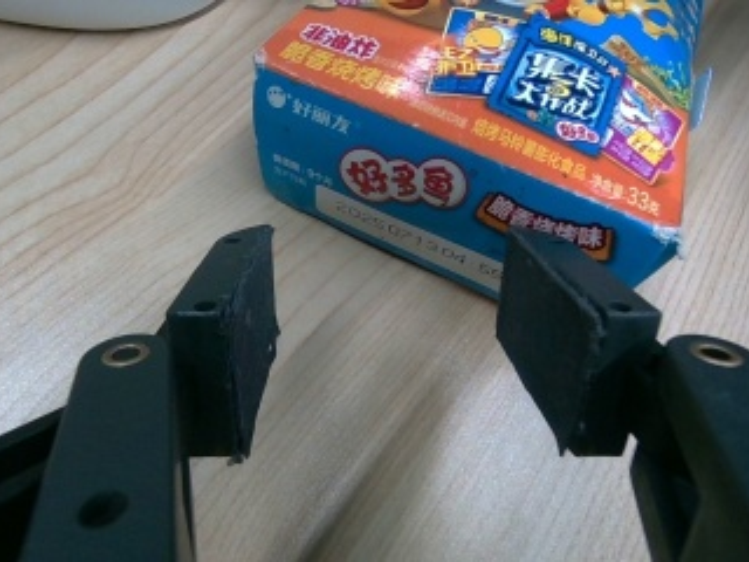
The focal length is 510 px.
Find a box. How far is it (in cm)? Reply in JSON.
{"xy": [478, 118], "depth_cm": 10.1}
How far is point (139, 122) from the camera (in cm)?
14.6
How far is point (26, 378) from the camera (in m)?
0.11
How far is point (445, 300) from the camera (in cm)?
13.3
